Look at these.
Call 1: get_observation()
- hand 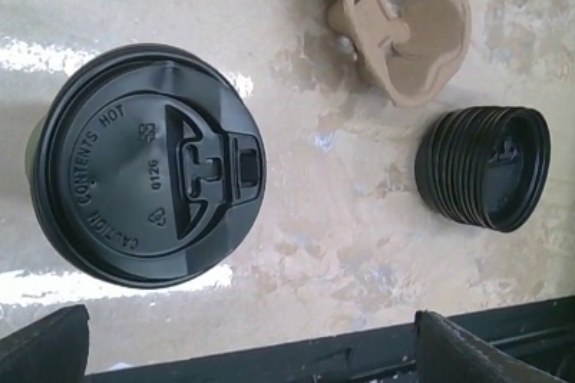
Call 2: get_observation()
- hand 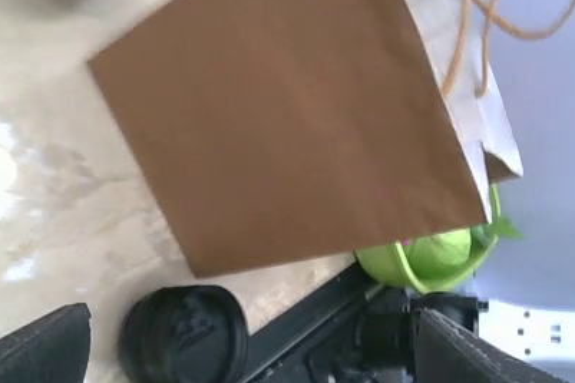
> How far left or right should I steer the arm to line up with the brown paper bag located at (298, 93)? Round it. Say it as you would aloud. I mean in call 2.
Right two centimetres.
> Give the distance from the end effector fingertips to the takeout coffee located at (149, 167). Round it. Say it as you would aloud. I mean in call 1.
Eight centimetres.
